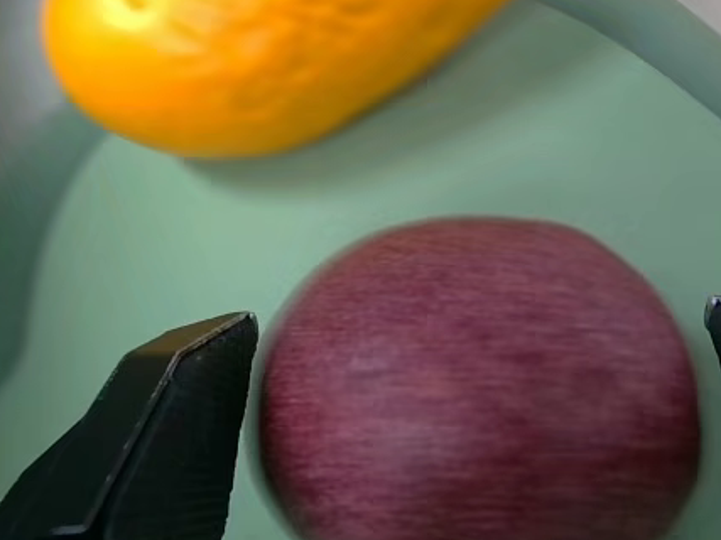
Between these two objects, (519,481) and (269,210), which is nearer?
(519,481)

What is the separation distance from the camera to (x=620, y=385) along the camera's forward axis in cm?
7.4

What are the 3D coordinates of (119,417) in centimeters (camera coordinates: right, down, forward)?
(-2.4, 1.5, 6.7)

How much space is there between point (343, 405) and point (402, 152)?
85 mm

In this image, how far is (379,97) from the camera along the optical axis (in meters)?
0.156

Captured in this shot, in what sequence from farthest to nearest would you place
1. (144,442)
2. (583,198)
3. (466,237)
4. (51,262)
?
(51,262)
(583,198)
(466,237)
(144,442)

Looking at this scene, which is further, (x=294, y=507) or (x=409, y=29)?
(x=409, y=29)

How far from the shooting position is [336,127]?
0.518ft

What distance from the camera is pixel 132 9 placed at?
13.3 centimetres

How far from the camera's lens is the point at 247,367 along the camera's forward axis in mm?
96

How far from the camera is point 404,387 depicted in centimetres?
7.9

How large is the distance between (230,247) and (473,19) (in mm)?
75

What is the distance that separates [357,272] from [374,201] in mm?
64

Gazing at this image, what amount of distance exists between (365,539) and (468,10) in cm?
11.5

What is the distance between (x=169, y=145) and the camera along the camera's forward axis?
152 millimetres

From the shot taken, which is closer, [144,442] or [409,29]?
[144,442]

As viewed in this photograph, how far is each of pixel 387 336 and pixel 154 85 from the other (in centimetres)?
8.5

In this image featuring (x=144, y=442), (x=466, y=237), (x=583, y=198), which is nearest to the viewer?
(x=144, y=442)

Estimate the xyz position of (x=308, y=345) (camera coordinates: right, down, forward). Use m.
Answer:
(-0.006, 0.009, 0.083)

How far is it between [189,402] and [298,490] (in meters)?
0.018

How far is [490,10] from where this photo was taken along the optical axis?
0.153 metres

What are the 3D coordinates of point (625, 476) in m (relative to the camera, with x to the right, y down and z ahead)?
(0.031, 0.024, 0.075)

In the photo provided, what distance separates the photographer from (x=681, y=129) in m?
0.140
